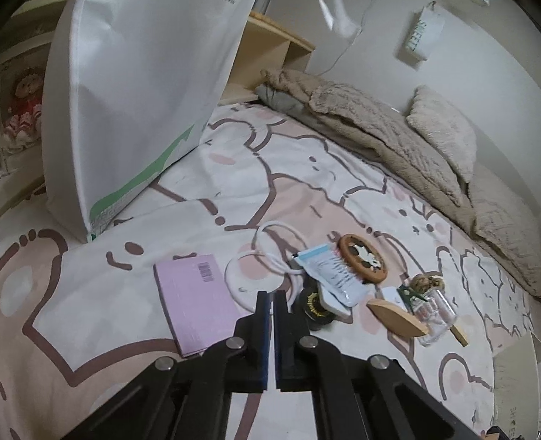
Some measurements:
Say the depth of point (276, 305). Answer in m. 0.103 meters.
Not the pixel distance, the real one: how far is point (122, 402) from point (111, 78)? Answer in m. 0.185 meters.
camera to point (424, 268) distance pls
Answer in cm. 38.0 centimeters.
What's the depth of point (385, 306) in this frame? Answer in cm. 25.8 centimeters.
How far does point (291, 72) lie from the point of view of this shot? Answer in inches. 28.4 inches.
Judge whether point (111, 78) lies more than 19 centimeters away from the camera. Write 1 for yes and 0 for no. 0
